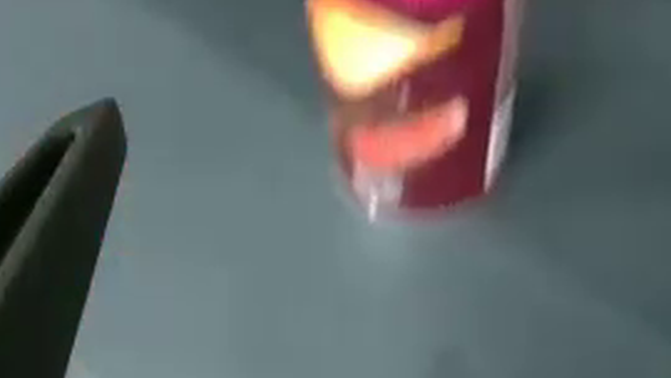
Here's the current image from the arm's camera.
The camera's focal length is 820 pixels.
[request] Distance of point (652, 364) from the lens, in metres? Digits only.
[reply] 0.257
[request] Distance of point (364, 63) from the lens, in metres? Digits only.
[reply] 0.229
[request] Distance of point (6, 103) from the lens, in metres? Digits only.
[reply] 0.350
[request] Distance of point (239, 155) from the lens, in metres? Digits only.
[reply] 0.321
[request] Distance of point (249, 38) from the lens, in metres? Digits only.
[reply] 0.359
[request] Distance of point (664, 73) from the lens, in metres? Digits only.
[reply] 0.324
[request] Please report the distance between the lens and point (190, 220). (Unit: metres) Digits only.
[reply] 0.306
